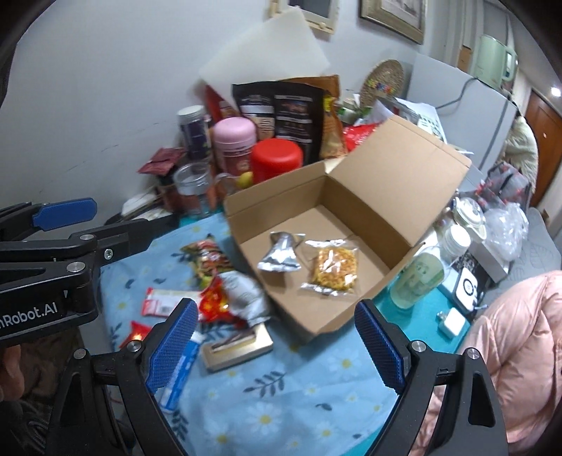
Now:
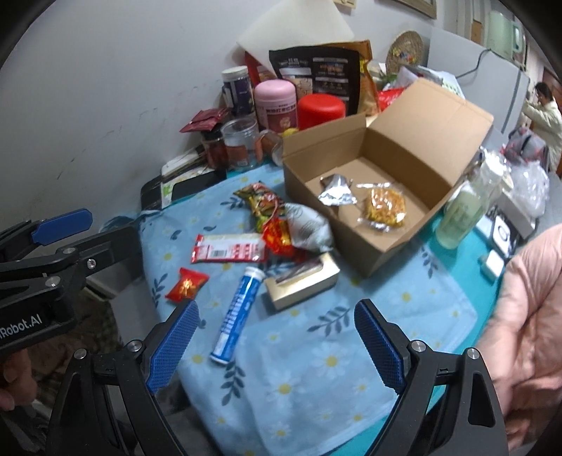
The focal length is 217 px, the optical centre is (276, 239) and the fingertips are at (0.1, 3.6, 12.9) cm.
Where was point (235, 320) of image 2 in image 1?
[177, 378]
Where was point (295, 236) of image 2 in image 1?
[232, 304]
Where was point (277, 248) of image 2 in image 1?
[215, 314]
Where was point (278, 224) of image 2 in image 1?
[217, 290]
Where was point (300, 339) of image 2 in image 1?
[236, 398]
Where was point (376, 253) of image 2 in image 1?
[306, 332]
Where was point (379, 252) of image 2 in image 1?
[309, 331]
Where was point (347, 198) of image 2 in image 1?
[290, 263]
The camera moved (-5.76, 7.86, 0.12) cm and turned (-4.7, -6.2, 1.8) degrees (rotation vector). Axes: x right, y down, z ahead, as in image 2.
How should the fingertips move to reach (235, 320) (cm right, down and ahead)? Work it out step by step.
Match in image 1: (177, 378)
Lens distortion: too large to triangulate
Depth by eye ≈ 28.0 cm
Right of the camera ≈ -5.7 cm
Down from the camera ≈ 11.2 cm
From the fingertips = (right, down, depth) − fingertips = (-5.7, 11.2, 28.0) − (0.1, 3.6, 12.9) = (-5.8, 7.6, 15.1) cm
Between the fingers? no
